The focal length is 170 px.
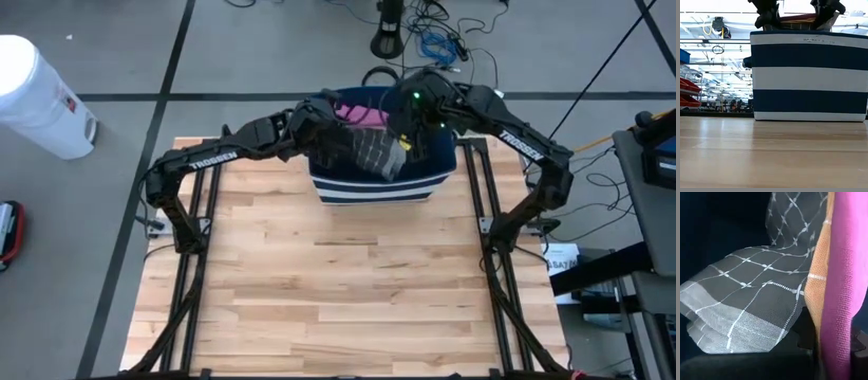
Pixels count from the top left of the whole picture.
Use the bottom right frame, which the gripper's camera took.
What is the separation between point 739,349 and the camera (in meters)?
0.14

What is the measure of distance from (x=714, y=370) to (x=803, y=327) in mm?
46

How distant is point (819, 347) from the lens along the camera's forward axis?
69 millimetres

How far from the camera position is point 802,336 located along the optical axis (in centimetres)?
6.7

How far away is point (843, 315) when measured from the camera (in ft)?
0.21

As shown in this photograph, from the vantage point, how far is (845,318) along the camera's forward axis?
6.4 centimetres

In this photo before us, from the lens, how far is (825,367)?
0.215 feet

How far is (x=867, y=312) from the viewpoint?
0.23 meters

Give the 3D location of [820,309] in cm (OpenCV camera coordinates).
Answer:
(2.1, 1.1, 7.4)

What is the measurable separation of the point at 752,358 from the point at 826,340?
4.0cm

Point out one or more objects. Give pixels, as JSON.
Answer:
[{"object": "grey towel", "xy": [740, 296]}, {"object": "pink towel", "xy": [849, 260]}]

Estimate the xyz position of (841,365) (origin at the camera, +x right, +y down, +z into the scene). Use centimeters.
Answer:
(2.5, 2.9, 5.9)

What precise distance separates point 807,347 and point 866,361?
2.0cm

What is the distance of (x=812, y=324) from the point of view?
0.08 meters
